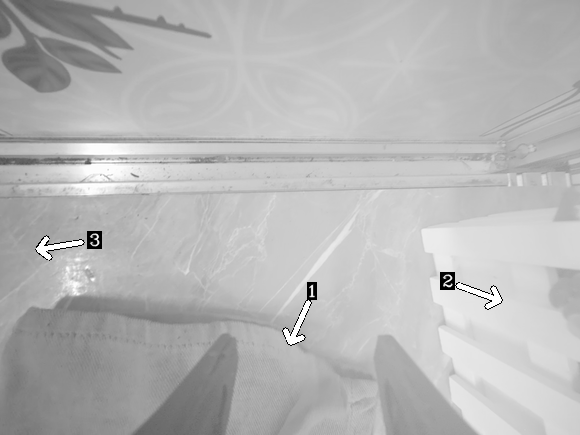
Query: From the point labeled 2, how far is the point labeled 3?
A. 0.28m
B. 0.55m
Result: A
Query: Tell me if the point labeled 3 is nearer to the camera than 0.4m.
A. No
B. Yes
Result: B
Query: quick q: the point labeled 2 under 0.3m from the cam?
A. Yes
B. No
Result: A
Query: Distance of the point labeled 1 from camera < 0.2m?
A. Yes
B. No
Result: A
